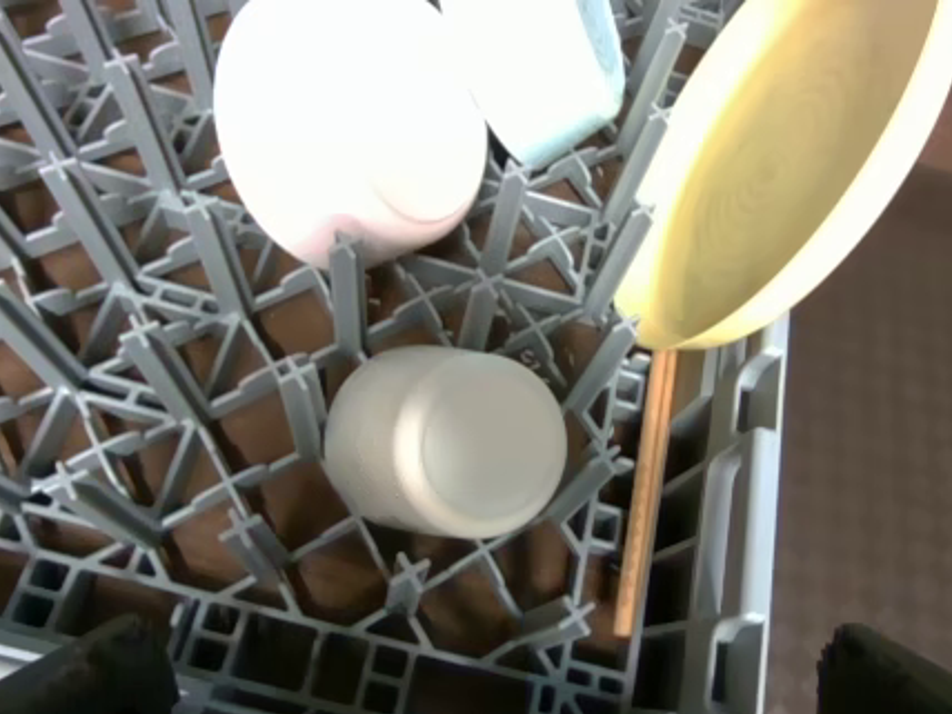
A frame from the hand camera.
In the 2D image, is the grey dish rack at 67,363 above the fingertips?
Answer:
Yes.
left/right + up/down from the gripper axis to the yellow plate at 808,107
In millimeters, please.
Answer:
The sideways and vertical offset from the gripper's axis to the yellow plate at 808,107 is 127 millimeters to the right and 51 millimeters up.
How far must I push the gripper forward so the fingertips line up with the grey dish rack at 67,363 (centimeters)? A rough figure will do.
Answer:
Still 20 centimeters.
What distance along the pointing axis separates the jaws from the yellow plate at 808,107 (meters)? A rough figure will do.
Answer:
Estimated 0.24 meters.
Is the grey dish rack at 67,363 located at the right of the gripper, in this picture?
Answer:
No.
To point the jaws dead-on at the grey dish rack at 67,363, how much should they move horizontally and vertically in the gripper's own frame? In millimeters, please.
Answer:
The sideways and vertical offset from the gripper's axis to the grey dish rack at 67,363 is 172 millimeters to the left and 42 millimeters down.
